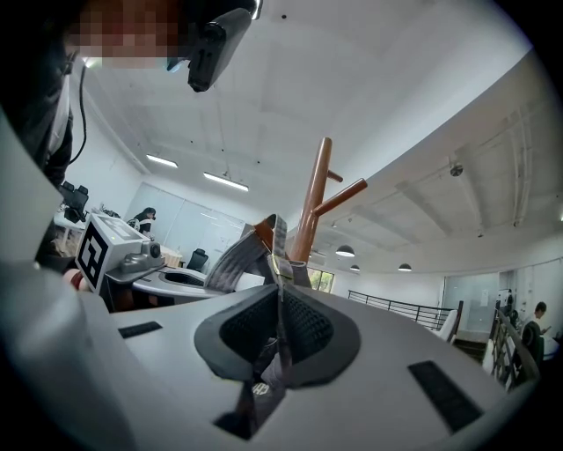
Input: Give a pixel on the coat stand, and its distance along the optical axis in centimetres.
Output: (314, 198), 23.7 cm
